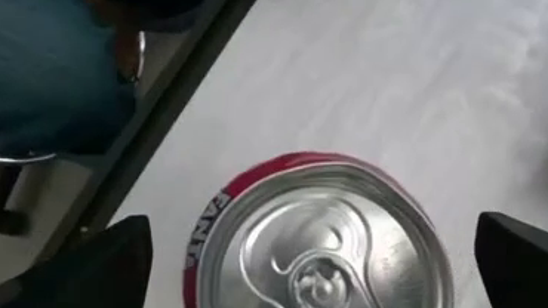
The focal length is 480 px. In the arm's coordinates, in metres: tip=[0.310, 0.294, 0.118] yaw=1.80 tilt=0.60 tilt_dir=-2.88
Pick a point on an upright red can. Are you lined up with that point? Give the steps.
Upright red can: pixel (314, 286)
Spot straight below the gripper: (313, 247)
Gap right in the picture ≈ 0.000 m
Gap up in the picture ≈ -0.009 m
Picture right, in the arm's axes = (cos(yaw), sin(yaw)) = (cos(1.80), sin(1.80)) = (-0.227, 0.974)
Picture up, in the arm's axes = (-sin(yaw), cos(yaw)) = (-0.974, -0.227)
Move = gap right × picture right + gap up × picture up = 0.000 × (-0.227, 0.974) + (-0.009) × (-0.974, -0.227) = (0.009, 0.002) m
New position = tip + move = (0.310, 0.294) + (0.009, 0.002) = (0.319, 0.296) m
Distance to move = √(0.009² + 0.002²) = 0.009 m
Lined up (within 0.02 m)? 0.009 < 0.02, so yes
